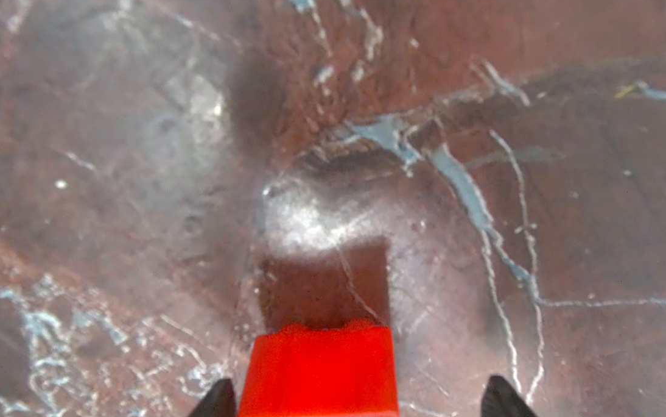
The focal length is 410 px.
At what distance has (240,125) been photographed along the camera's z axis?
0.08m

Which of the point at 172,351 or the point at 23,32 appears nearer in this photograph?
the point at 23,32

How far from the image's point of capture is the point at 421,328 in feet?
0.34

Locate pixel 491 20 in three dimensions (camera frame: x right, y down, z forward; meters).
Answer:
(0.027, -0.030, 0.064)

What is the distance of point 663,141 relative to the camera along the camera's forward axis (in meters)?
0.07

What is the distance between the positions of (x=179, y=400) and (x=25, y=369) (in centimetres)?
4.0

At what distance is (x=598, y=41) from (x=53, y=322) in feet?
0.43

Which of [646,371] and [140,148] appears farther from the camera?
[646,371]

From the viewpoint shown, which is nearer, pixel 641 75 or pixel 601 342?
pixel 641 75

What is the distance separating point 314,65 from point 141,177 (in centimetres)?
4.1

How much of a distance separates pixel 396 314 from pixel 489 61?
6.0 centimetres

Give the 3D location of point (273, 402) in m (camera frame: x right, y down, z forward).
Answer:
(-0.011, 0.035, 0.085)

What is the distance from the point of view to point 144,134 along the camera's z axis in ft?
0.26

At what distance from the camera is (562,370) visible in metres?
0.11

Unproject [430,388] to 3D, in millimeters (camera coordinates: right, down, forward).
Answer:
(27, 46, 117)

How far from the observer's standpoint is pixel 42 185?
0.09 metres

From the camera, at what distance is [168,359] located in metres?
0.11

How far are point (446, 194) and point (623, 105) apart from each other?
1.42 inches

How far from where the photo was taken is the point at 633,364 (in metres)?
0.11

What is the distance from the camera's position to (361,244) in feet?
0.30

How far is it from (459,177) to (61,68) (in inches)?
2.97
